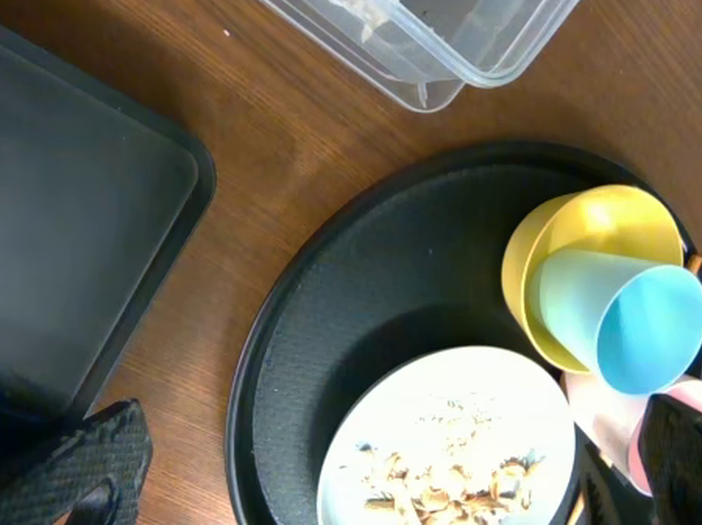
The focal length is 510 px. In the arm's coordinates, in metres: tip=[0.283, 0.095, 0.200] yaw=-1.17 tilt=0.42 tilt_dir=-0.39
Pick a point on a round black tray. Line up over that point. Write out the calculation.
Round black tray: at (386, 296)
Spot straight below the gripper: (285, 244)
Gap right in the image: about 0.061 m
Gap up in the image: about -0.036 m
Image right, in the arm's axes = (cos(yaw), sin(yaw)) = (cos(-1.17), sin(-1.17)) = (0.390, -0.921)
Image up, in the arm's axes = (-sin(yaw), cos(yaw)) = (0.921, 0.390)
Move = gap right * image right + gap up * image up = 0.061 * (0.390, -0.921) + (-0.036) * (0.921, 0.390) = (-0.009, -0.070) m
Target = tip + move = (0.283, 0.095) + (-0.009, -0.070) = (0.274, 0.025) m
Length of the move = sqrt((-0.009)^2 + (-0.070)^2) = 0.071 m
Lined up already (within 0.02 m)? 0.071 >= 0.02, so no
